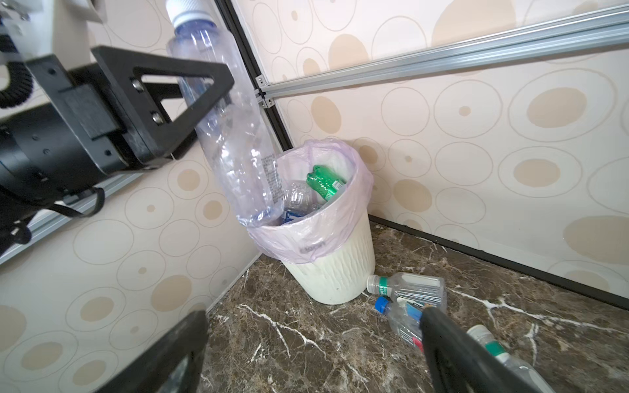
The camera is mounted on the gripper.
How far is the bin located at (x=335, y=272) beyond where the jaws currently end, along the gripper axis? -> About 28.0 cm
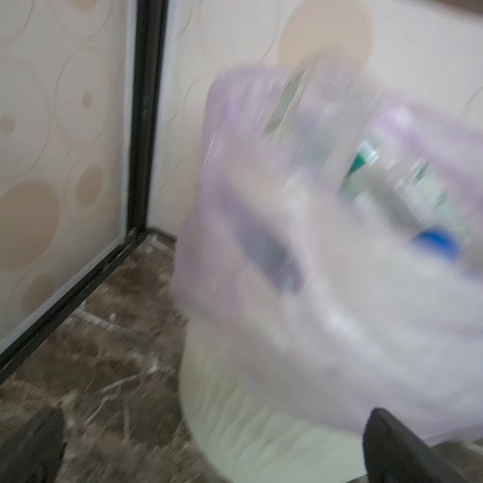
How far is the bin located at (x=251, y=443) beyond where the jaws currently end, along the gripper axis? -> About 8.7 cm
